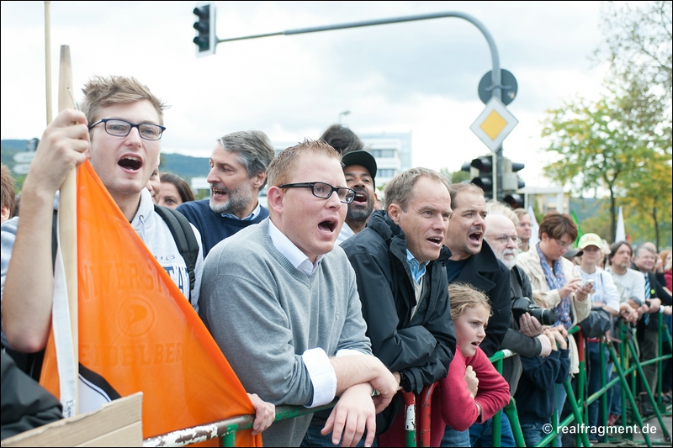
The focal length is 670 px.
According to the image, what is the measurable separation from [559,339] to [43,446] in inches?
186

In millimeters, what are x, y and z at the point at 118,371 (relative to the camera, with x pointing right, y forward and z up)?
(-673, 2051, -454)

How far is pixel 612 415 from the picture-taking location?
26.9 feet

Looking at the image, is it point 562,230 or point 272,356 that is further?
point 562,230

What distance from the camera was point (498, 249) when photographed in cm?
522

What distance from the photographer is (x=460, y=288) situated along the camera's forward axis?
165 inches

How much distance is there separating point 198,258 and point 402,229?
152 cm

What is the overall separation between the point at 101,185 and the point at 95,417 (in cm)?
81

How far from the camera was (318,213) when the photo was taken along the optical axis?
2.79 metres

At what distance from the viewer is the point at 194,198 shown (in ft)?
19.0

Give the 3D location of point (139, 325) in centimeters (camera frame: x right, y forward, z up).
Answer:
(-63, 212, -32)

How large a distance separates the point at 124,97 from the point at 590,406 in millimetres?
6482

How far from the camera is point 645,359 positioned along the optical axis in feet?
32.8

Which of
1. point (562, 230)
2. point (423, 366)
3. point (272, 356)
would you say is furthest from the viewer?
point (562, 230)

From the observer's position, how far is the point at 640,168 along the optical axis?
26.8 meters

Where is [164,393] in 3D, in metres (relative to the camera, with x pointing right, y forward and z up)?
(-0.56, 2.17, -0.55)

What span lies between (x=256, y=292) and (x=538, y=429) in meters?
3.40

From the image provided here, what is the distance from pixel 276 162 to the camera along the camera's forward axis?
9.73 feet

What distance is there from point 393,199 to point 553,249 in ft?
9.59

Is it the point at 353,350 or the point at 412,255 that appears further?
the point at 412,255

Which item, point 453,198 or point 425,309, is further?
point 453,198

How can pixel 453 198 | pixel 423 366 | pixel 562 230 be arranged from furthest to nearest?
pixel 562 230, pixel 453 198, pixel 423 366

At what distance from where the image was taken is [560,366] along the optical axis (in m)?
5.42
